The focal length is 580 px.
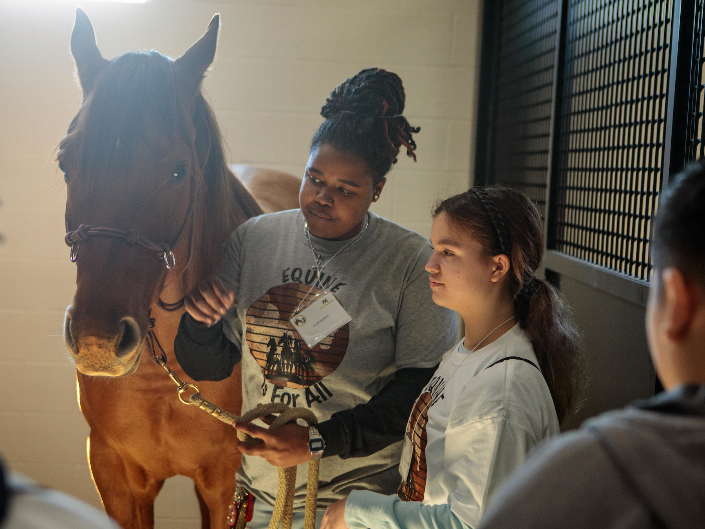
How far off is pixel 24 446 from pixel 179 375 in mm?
1707

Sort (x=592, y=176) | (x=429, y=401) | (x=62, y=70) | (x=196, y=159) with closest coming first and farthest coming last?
(x=429, y=401) < (x=196, y=159) < (x=592, y=176) < (x=62, y=70)

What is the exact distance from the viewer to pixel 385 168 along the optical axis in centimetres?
123

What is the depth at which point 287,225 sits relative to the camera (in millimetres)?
1278

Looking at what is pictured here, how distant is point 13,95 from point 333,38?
4.63 ft

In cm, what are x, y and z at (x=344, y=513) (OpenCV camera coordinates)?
(-1, 41, 95)

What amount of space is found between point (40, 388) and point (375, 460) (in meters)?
2.04

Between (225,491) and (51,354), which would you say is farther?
(51,354)

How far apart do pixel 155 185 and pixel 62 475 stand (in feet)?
6.91

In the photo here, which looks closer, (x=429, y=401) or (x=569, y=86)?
(x=429, y=401)

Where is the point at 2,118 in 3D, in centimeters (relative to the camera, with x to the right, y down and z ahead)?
(-151, -63, 251)

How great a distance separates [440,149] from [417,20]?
1.91 ft

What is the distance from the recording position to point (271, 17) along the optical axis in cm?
259

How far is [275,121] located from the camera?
2655 millimetres

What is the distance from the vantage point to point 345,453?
1.07 metres

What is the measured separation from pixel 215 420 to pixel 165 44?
6.02ft

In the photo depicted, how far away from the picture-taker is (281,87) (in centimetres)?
263

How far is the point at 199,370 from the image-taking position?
122 centimetres

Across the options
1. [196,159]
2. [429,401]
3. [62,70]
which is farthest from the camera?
[62,70]

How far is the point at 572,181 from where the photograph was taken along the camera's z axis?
5.76 ft

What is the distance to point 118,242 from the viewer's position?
1050mm

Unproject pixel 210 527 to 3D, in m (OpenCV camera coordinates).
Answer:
(-0.37, 0.69, 1.52)

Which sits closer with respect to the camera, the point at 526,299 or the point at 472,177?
the point at 526,299
